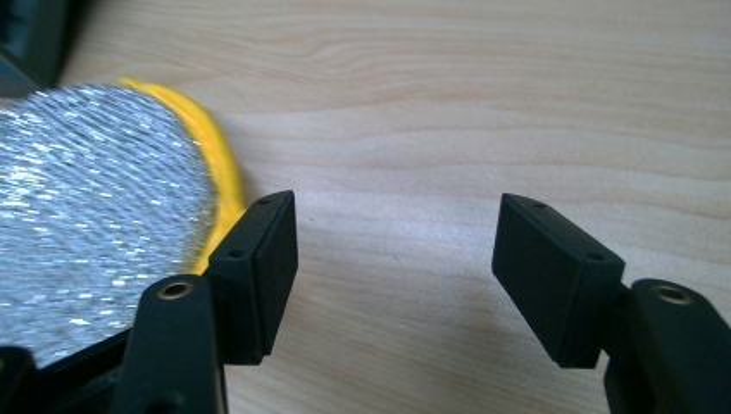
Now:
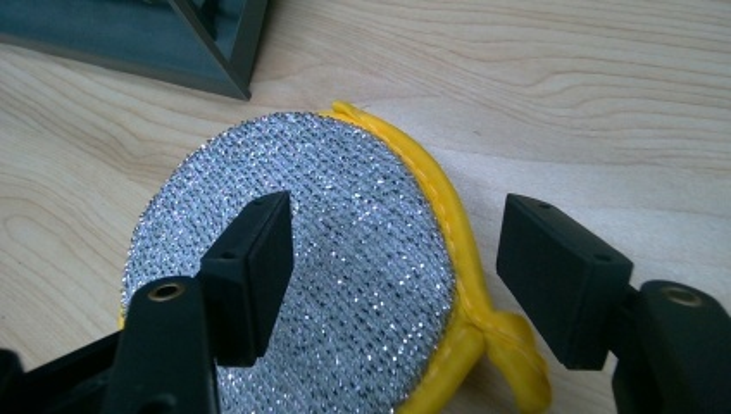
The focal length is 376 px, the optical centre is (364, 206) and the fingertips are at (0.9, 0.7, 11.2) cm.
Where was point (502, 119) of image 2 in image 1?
[284, 83]
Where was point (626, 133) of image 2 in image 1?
[383, 80]
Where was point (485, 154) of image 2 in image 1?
[271, 112]
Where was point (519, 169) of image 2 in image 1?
[300, 119]
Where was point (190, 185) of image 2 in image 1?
out of view
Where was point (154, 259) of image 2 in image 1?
out of view
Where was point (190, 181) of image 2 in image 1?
out of view
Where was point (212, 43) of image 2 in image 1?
[1, 44]
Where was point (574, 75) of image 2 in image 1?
[342, 43]
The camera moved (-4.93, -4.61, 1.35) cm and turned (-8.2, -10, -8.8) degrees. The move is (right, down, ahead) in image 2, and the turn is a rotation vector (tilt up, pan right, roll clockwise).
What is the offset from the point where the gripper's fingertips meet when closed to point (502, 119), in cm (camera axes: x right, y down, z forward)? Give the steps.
Match in image 1: (284, 83)
Lens distortion: small
With the camera's turn undone = (284, 83) rotated by (8.2, 10, 8.8) degrees = (373, 17)
Disparity in x = 373 - 502 = -129 px
Pixels from centre = 373 - 364 = 9 px
Depth = (focal length * move right - pixels from centre * move ahead) / disparity = (376 * (-4.93) - 9 * 1.35) / (-129) = (-1853.68 - 12.15) / (-129) = -1865.83 / (-129) = 14.5 cm
Right of the camera = (x - centre x) * depth / focal length = (502 - 364) * 14.5 / 376 = 5.3 cm
Down from the camera = (y - centre y) * depth / focal length = (119 - 206) * 14.5 / 376 = -3.4 cm
From the fingertips = (right, down, depth) - fingertips = (5.3, -3.4, 14.5) - (0.9, 0.7, 11.2) = (4.4, -4.1, 3.3) cm
Between the fingers? no
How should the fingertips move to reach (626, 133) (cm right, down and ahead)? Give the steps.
Match in image 1: (383, 80)
Lens distortion: small
With the camera's turn undone = (383, 80) rotated by (8.2, 10, 8.8) degrees = (479, 22)
Disparity in x = 479 - 626 = -147 px
Pixels from centre = 479 - 364 = 115 px
Depth = (focal length * move right - pixels from centre * move ahead) / disparity = (376 * (-4.93) - 115 * 1.35) / (-147) = (-1853.68 - 155.25) / (-147) = -2008.93 / (-147) = 13.7 cm
Right of the camera = (x - centre x) * depth / focal length = (626 - 364) * 13.7 / 376 = 9.5 cm
Down from the camera = (y - centre y) * depth / focal length = (133 - 206) * 13.7 / 376 = -2.7 cm
From the fingertips = (right, down, depth) - fingertips = (9.5, -2.7, 13.7) - (0.9, 0.7, 11.2) = (8.6, -3.4, 2.5) cm
Between the fingers? no
